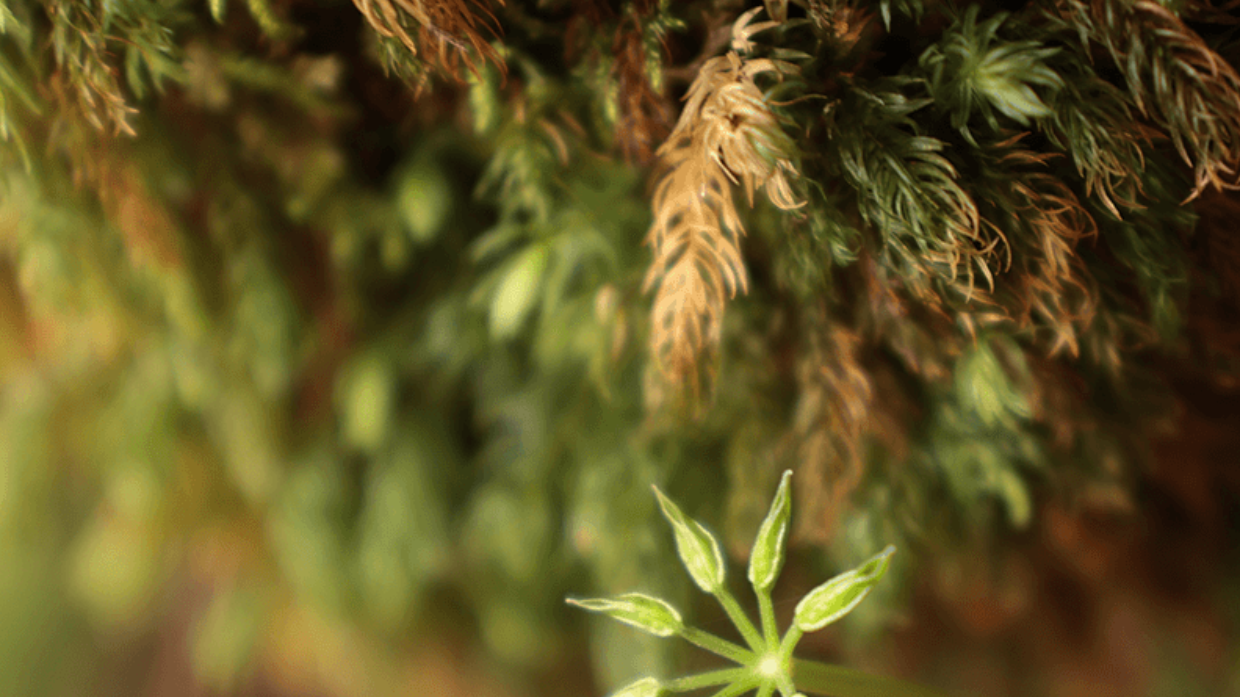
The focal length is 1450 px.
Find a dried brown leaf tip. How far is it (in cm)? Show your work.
Pixel: (706, 202)
Edge pixels: (667, 387), (755, 10)
Size in pixels = √((755 - 667)² + (387 - 10)²) = 387 px
Actual size ≈ 2.3 cm
Distance from the camera = focal length · actual size / size in pixels = 1450 · 2.3 / 387 = 8.6 cm
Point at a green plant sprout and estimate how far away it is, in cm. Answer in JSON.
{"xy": [749, 658], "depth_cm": 8.7}
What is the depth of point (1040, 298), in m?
0.092
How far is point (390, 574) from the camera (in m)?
0.131
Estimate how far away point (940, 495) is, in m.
0.107
